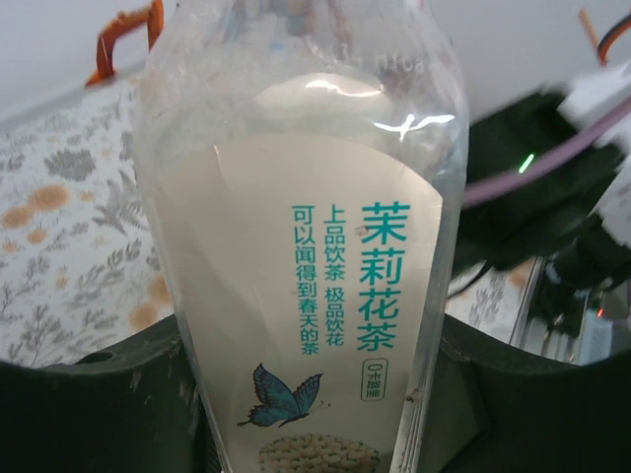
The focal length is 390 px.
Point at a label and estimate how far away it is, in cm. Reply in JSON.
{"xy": [299, 236], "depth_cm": 5.8}
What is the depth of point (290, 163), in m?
0.055
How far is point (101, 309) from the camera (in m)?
0.412
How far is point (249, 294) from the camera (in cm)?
6.3
